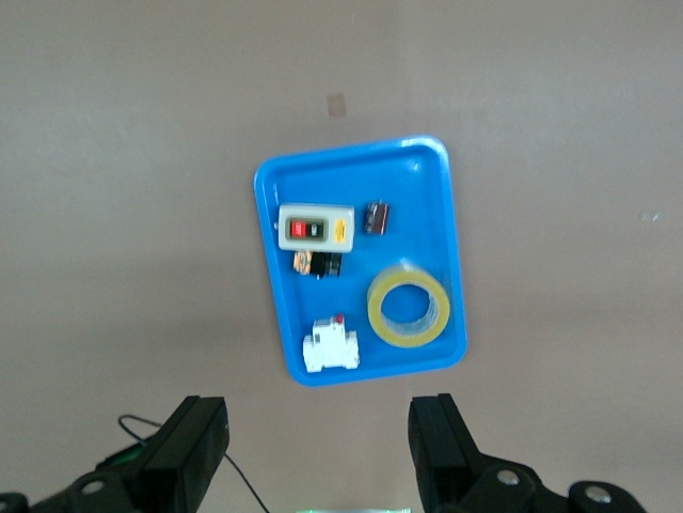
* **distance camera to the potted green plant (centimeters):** potted green plant not visible
* **blue tray in view:** yes
* **the surface at [414, 406] depth estimate (centimeters):** 17.8
